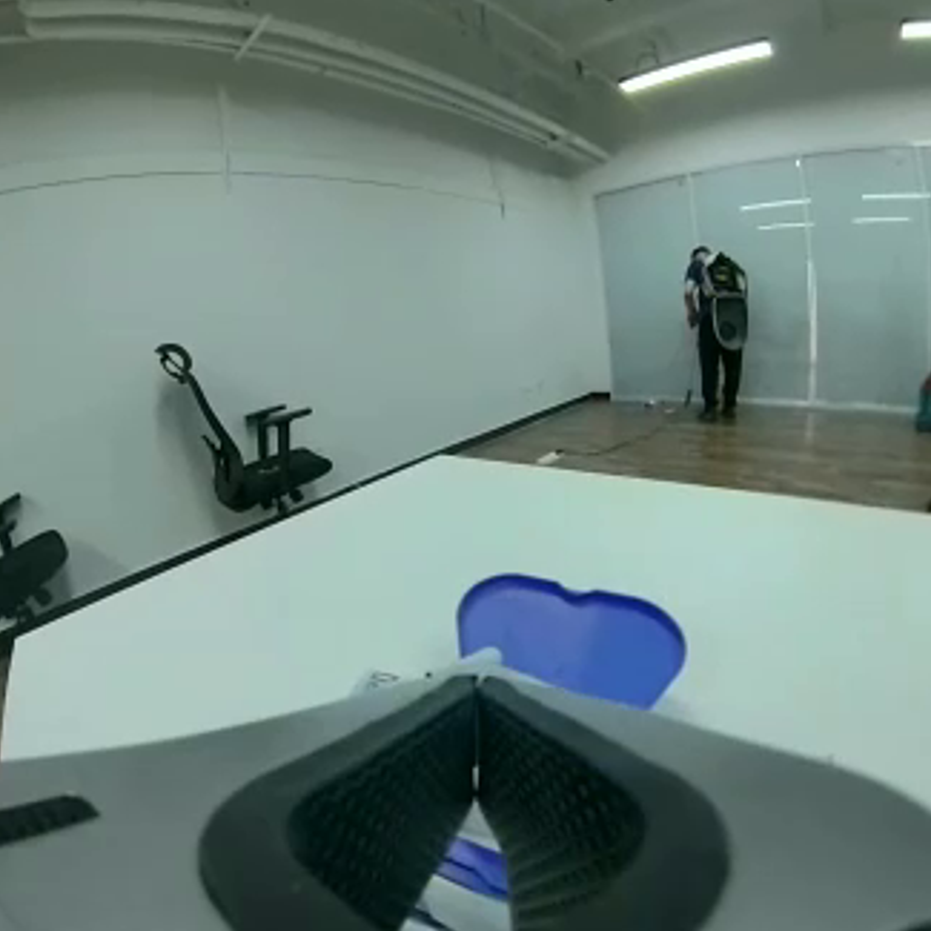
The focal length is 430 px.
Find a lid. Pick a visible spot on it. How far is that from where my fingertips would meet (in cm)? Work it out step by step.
Where the fingertips would meet: at (451, 677), depth ≈ 10.7 cm
Lid: at (574, 631), depth ≈ 19.3 cm
Ahead = object depth - fingertip depth = 19.3 - 10.7 = 8.6 cm
Right of the fingertips ≈ 5.2 cm
Down from the fingertips ≈ 2.0 cm
Total distance = sqrt(ahead^2 + right^2 + down^2) = sqrt(8.6^2 + 5.2^2 + 2.0^2) = 10.2 cm
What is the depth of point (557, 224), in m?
3.957
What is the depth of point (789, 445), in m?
2.563
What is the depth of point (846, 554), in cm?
26.8
